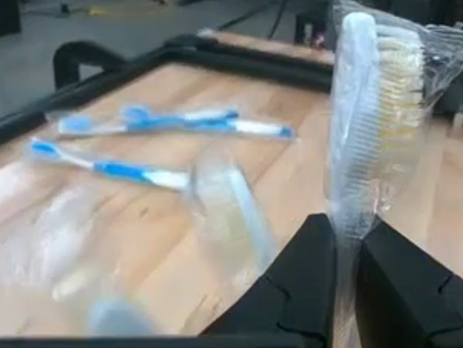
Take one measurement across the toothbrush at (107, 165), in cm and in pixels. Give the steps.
Actual size ≈ 15.2 cm
Opposite edges: (29, 147), (186, 184)
Size in pixels = √((186 - 29)² + (184 - 147)²) = 161 px
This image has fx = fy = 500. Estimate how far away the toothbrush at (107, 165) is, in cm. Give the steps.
Depth = focal length × actual size / size in pixels = 500 × 15.2 / 161 = 47.2 cm
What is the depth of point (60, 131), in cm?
50.4
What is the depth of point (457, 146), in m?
0.562
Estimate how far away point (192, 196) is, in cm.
42.6
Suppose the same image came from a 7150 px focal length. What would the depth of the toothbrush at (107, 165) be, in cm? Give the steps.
Depth = focal length × actual size / size in pixels = 7150 × 15.2 / 161 = 675.0 cm
